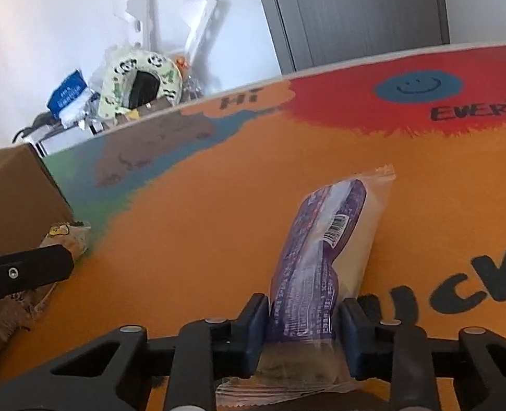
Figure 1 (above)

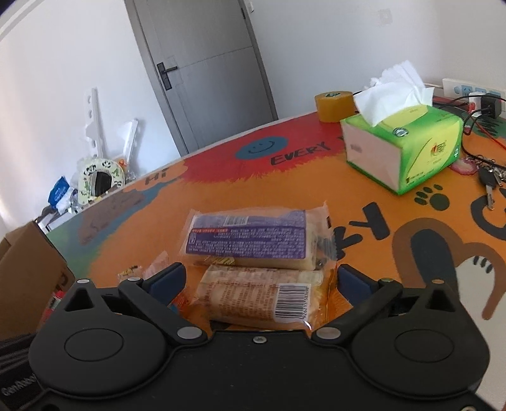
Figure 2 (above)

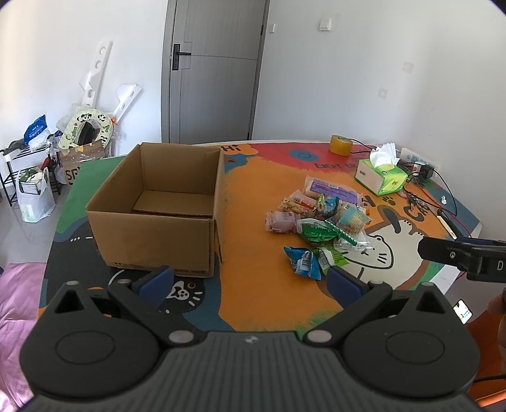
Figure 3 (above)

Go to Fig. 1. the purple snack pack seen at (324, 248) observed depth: 14 centimetres
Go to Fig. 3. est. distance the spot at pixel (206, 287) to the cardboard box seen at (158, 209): 17 centimetres
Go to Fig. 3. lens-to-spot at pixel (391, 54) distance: 78 centimetres
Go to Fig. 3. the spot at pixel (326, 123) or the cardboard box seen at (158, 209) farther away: the spot at pixel (326, 123)
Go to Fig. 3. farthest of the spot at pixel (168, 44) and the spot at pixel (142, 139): the spot at pixel (142, 139)
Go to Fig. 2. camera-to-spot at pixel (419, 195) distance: 20 centimetres
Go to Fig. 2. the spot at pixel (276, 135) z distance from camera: 43 centimetres
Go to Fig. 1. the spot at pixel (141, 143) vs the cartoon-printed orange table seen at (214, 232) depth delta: 20 centimetres
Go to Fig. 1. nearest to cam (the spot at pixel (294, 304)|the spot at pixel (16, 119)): the spot at pixel (294, 304)
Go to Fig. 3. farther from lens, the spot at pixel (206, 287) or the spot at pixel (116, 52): the spot at pixel (116, 52)
